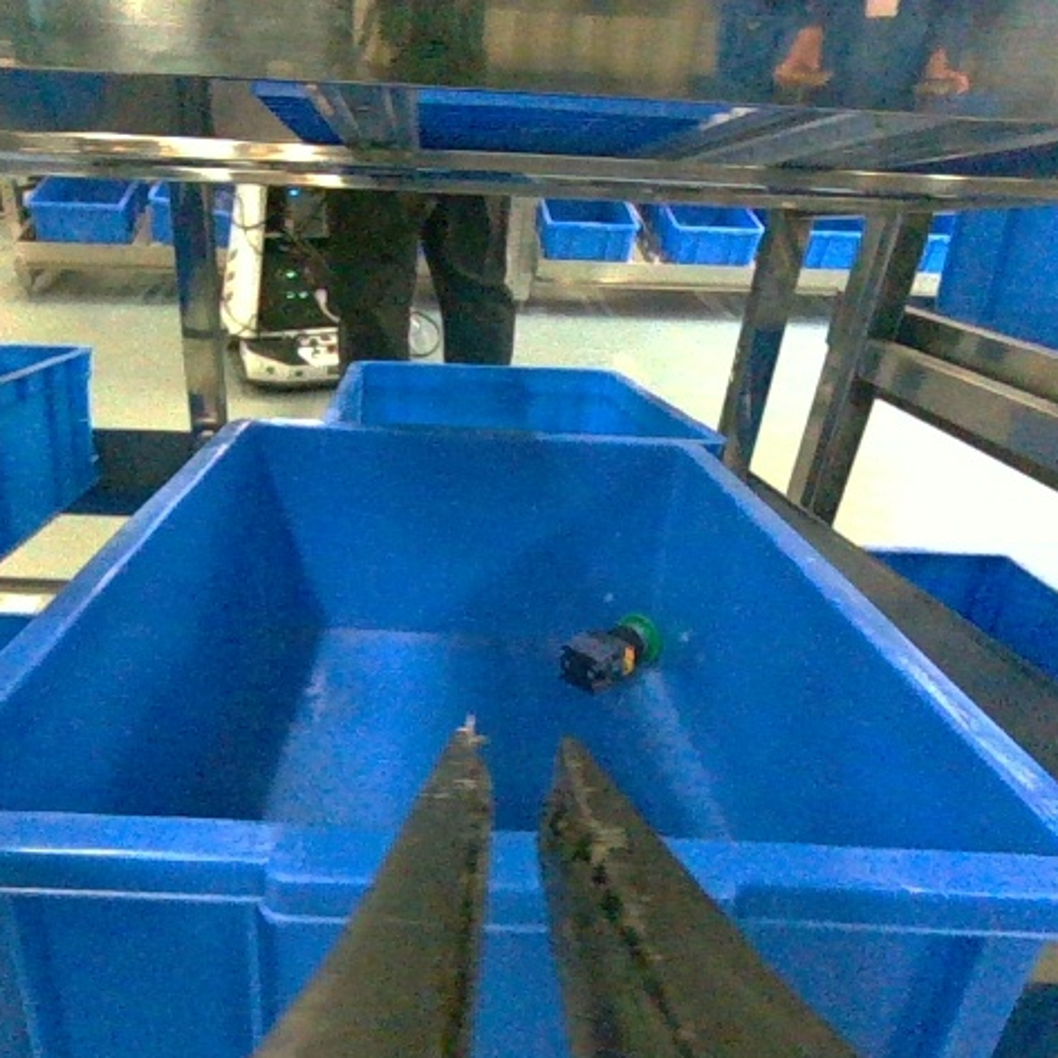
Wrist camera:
Query: Give me the width of the green button @ <613, 651>, please. Roughly is fine.
Result: 41mm
